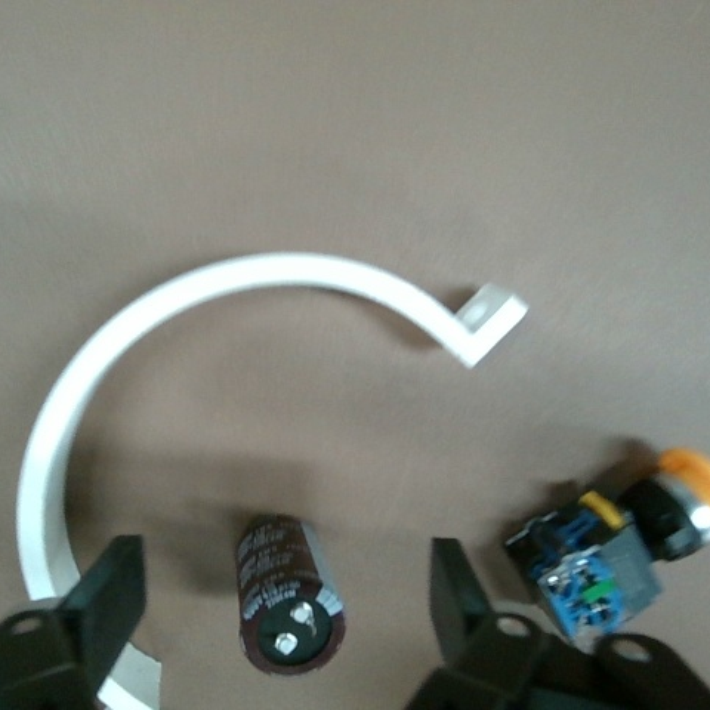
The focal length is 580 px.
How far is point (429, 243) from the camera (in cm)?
19.4
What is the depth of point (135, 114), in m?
0.17
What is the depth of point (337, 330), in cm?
19.2
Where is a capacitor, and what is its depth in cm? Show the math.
Location: (290, 602)
Edges: (239, 597), (336, 592)
Span in the image = sqrt((336 - 239)**2 + (597 - 592)**2) = 97 px
Physical span ~ 2.7 cm
Depth = focal length * physical span / span in the image = 580 * 2.7 / 97 = 16.1 cm
